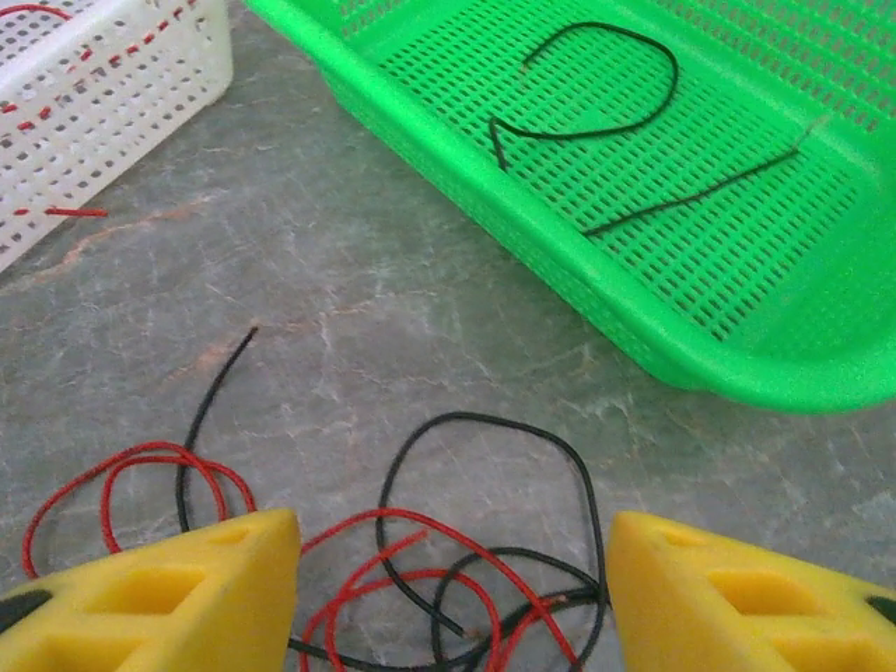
- Would you say the green basket at pixel (751, 293) is to the left of my fingertips?
= no
- Determine whether the green basket at pixel (751, 293) is down or up from the white basket at pixel (98, 84) in the image.
= down
- which way does the green basket at pixel (751, 293) need to move to get to the white basket at pixel (98, 84)? left or right?
= left
- Is it true that advancing the gripper 0.37 m would make its fingertips overshoot the white basket at pixel (98, 84)?
= yes
